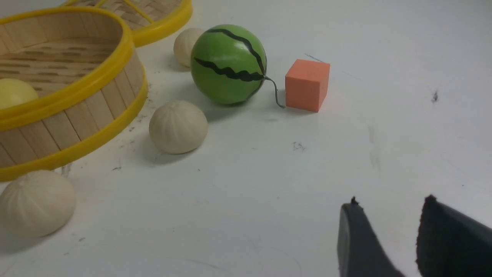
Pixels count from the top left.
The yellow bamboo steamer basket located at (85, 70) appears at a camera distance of 38.5 centimeters.
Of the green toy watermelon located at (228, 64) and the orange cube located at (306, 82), the orange cube is less tall.
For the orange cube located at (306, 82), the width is 4.2 centimeters.
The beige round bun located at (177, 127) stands 3.9 centimeters high.
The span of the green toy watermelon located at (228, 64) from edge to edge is 7.2 centimeters.
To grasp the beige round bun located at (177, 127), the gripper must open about 5.0 centimeters.
